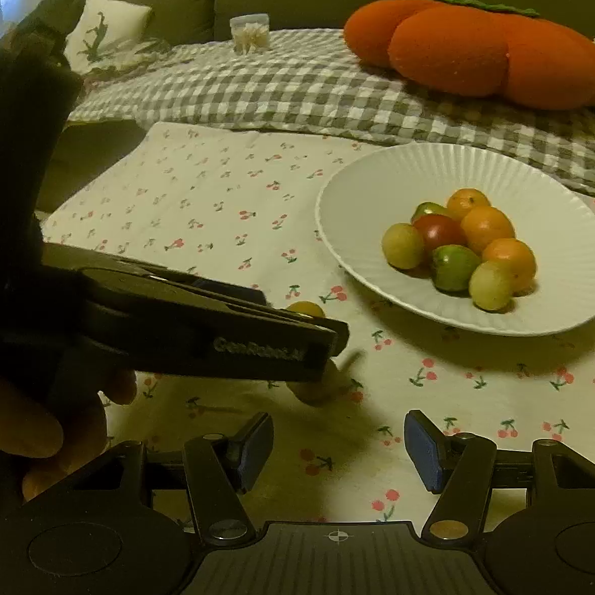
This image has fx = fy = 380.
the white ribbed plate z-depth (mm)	274
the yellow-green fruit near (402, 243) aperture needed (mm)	25
